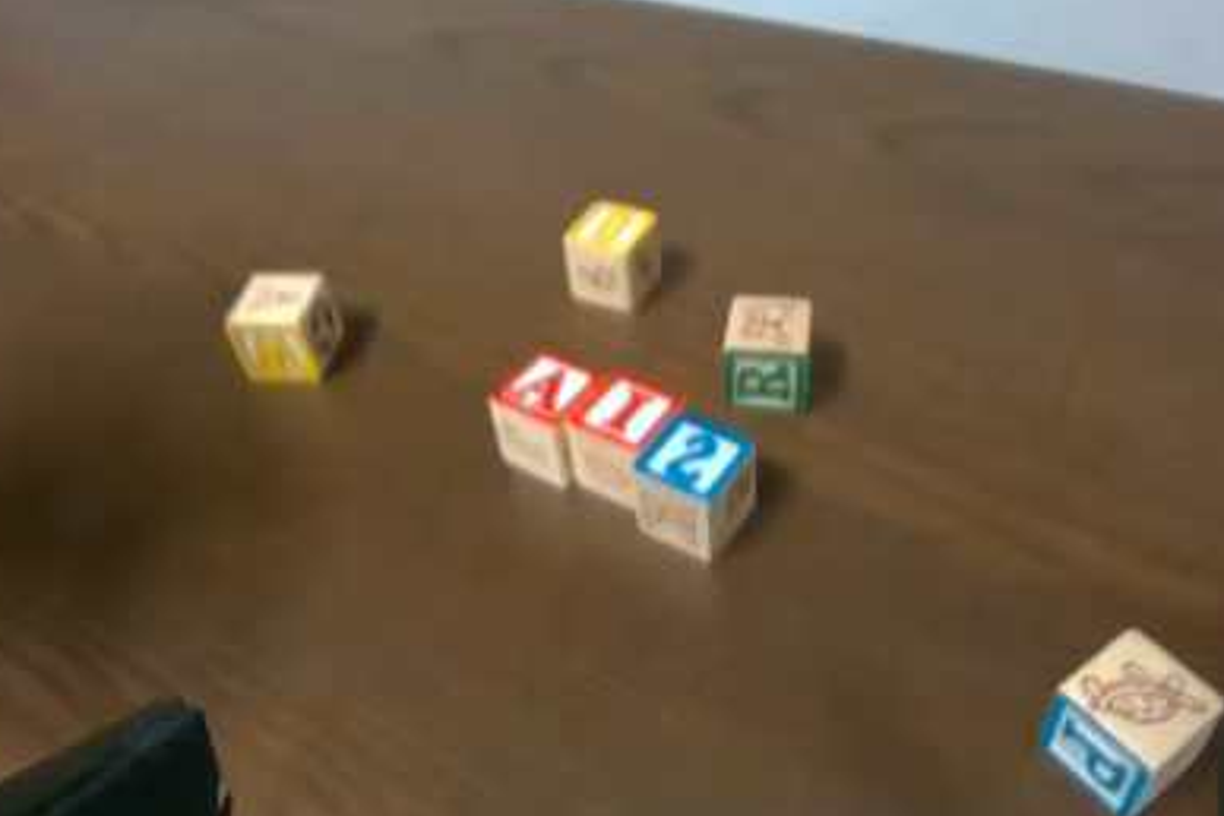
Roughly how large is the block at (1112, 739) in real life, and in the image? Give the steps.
Real span ≈ 4.0 cm
Edge pixels: (1075, 779), (1181, 666)
Span in pixels = √((1181 - 1075)² + (779 - 666)²) = 155 px
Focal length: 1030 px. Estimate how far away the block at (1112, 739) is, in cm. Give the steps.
Distance = focal length · real span / span in pixels = 1030 · 4.0 / 155 = 26.6 cm
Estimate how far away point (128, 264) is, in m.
0.468
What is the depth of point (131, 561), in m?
0.340
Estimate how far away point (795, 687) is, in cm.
29.6
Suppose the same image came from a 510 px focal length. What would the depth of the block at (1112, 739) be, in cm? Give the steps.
Distance = focal length · real span / span in pixels = 510 · 4.0 / 155 = 13.2 cm
